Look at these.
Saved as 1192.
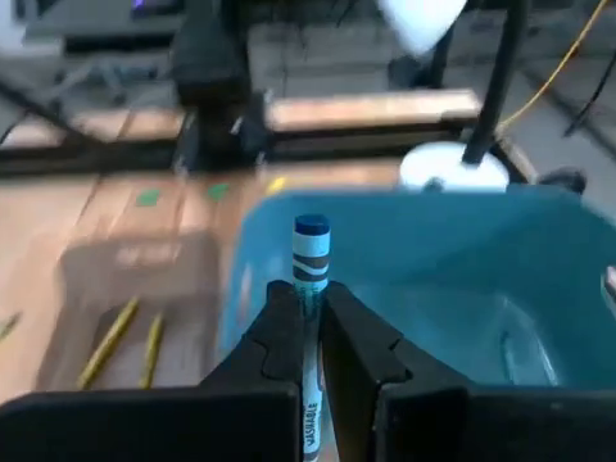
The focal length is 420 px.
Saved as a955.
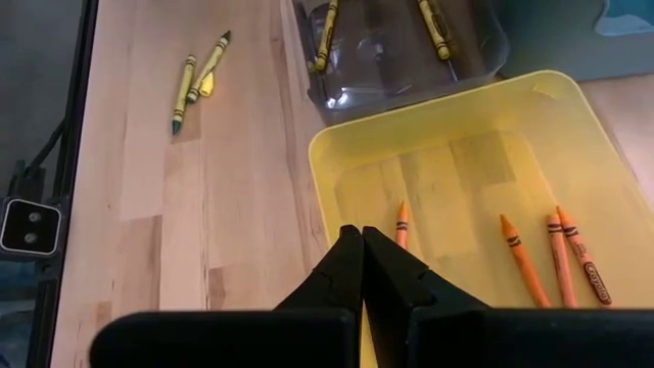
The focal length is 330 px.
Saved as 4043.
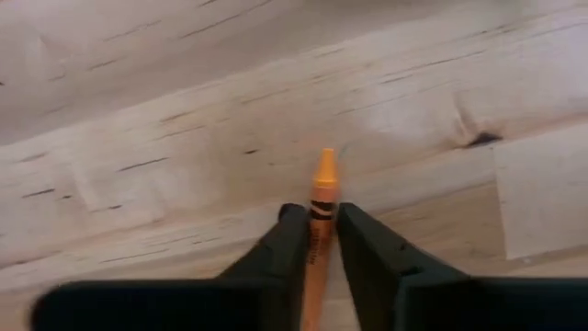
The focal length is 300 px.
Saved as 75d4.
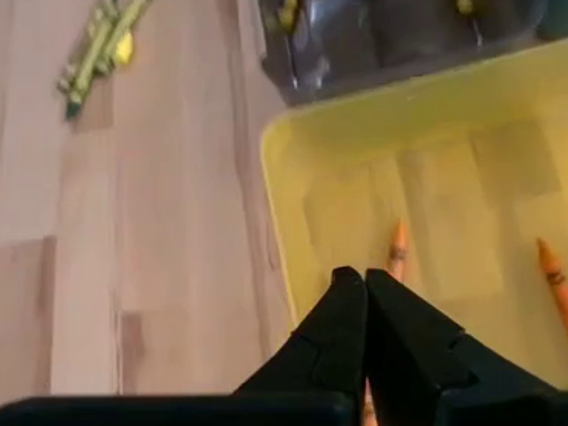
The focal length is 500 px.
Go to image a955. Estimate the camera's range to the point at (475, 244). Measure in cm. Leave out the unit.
25.7

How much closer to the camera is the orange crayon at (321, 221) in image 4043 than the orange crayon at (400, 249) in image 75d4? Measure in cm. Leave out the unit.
17.7

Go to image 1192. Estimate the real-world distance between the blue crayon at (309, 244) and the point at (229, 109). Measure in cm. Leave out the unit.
46.1

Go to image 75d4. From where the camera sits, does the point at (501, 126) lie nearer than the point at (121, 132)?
yes

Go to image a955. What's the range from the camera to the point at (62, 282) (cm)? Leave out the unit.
29.4

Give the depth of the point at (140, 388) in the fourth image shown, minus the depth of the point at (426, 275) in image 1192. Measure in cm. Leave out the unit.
-11.1

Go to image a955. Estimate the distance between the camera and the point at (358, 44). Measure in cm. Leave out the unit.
33.3

